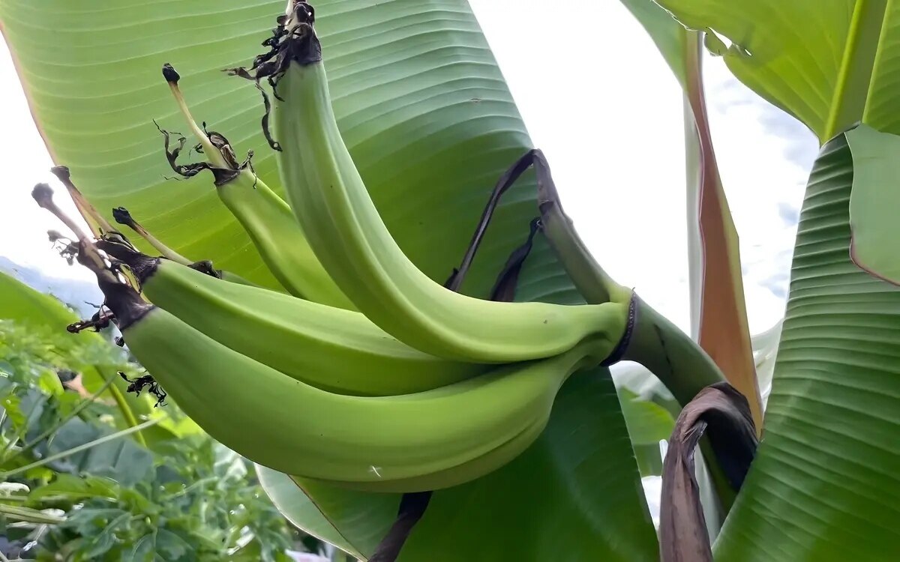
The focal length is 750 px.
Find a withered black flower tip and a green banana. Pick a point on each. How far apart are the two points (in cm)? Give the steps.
Withered black flower tip: pixel (130, 259), depth ≈ 35.9 cm
Green banana: pixel (347, 422), depth ≈ 34.9 cm
Gap in the image plane ≈ 12.9 cm
Depth gap = 35.9 − 34.9 = 1.0 cm
Distance = √(gap in the image plane² + depth gap²) = √(12.9² + 1.0²) = 12.9 cm
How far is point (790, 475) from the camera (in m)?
0.457
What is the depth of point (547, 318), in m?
0.446
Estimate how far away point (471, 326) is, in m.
0.409
